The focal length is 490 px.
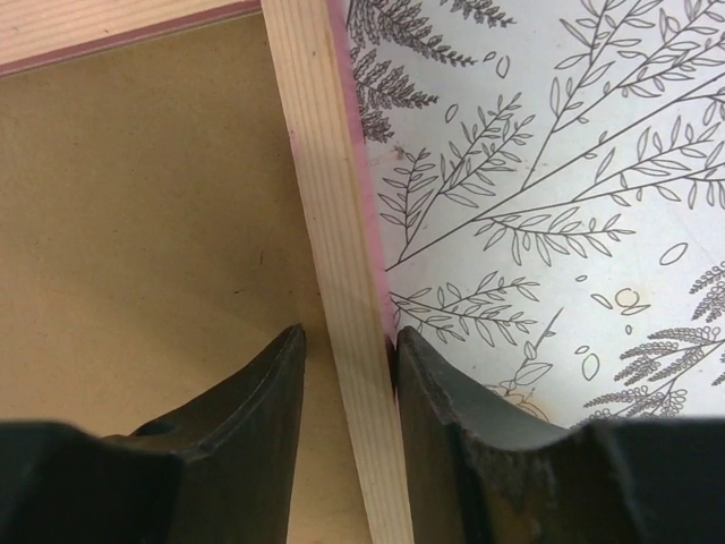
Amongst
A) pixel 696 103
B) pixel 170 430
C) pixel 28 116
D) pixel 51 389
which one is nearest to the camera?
pixel 170 430

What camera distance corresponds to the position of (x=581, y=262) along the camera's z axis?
0.456 feet

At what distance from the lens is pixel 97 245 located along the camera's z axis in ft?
0.512

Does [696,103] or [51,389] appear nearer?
[696,103]

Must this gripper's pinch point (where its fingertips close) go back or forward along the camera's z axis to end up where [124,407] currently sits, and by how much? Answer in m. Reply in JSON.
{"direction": "forward", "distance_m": 0.028}

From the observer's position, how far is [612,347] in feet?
0.476

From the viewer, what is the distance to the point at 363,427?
156 millimetres

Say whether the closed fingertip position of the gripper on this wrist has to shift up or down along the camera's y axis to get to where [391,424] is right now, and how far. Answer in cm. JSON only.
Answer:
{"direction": "down", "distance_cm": 2.8}

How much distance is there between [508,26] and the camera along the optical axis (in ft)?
0.407

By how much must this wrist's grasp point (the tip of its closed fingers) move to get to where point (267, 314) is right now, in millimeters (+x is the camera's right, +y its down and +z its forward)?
(-26, -6, 7)

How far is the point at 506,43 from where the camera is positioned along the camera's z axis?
12.5 centimetres

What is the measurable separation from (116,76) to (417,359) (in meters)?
0.115

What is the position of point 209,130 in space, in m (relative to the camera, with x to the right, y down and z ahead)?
(-0.044, -0.040, 0.139)

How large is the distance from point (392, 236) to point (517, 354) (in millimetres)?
53

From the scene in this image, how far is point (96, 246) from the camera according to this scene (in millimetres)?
156

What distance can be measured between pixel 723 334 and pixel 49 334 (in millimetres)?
216

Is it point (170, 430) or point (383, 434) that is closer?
point (170, 430)

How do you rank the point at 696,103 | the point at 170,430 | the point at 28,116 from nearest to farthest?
the point at 170,430 → the point at 696,103 → the point at 28,116

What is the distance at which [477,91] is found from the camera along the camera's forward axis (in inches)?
5.12

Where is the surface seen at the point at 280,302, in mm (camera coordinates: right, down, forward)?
(-26, 9, 153)

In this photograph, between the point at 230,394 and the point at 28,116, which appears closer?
the point at 230,394

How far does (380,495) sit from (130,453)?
140 mm

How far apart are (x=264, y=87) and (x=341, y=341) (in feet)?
0.246

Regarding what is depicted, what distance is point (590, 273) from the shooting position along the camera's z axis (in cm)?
14.0

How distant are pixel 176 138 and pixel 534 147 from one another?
0.330ft

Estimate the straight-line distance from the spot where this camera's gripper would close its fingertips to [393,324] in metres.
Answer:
0.015

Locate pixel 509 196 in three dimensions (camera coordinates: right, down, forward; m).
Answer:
(0.041, -0.021, 0.137)
